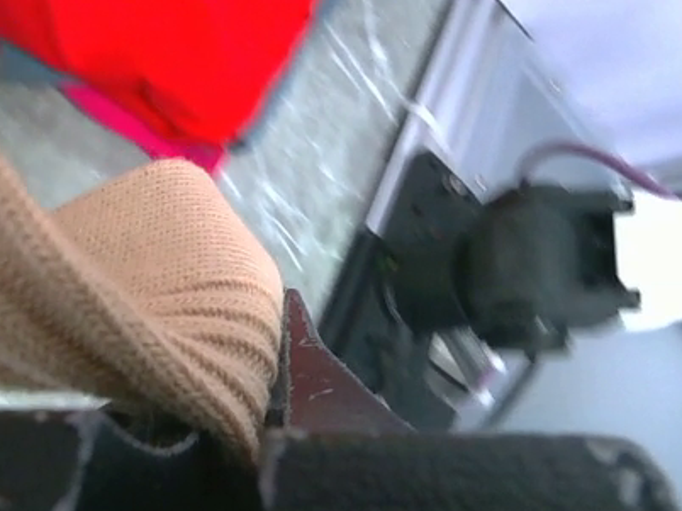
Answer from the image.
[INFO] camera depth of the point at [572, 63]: 61.6 cm
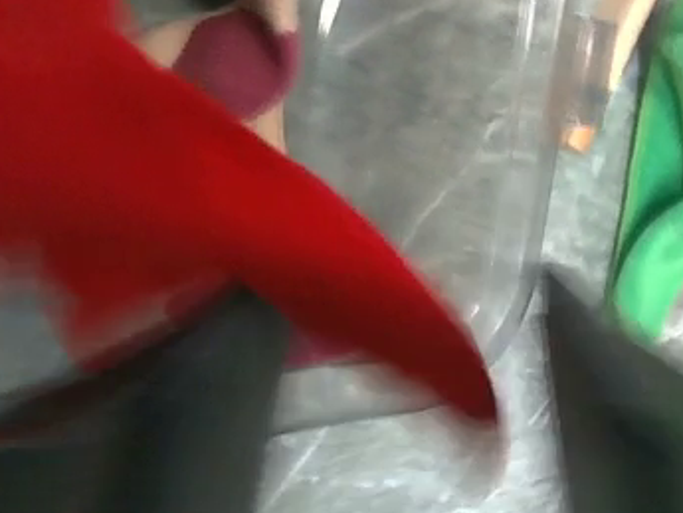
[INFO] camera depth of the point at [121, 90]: 17.3 cm
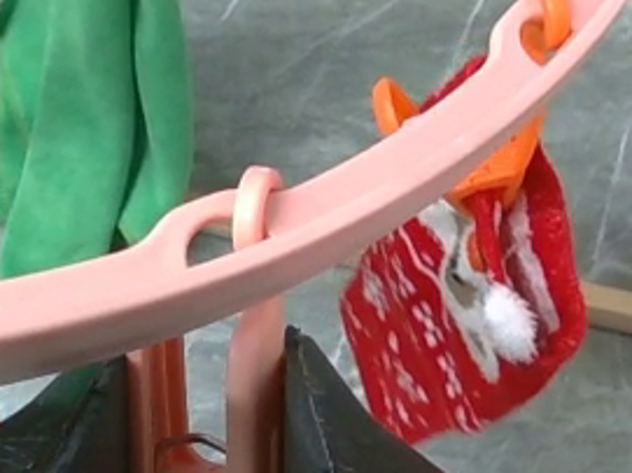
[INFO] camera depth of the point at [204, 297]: 10.6 cm
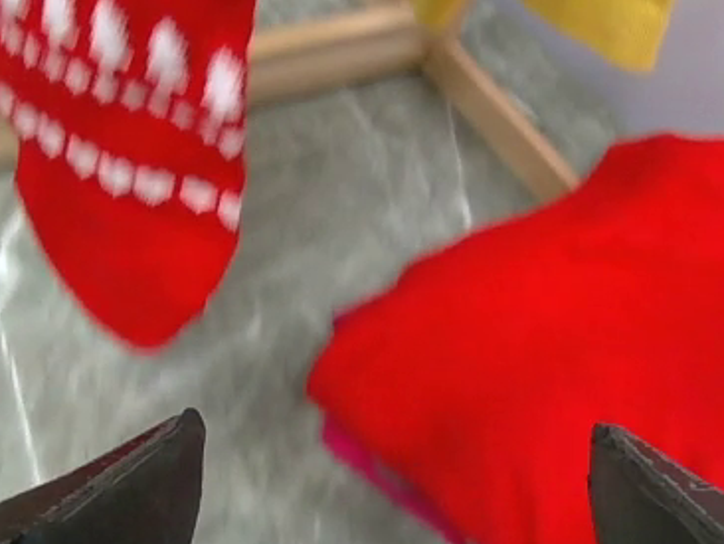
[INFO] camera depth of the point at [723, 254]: 37.2 cm
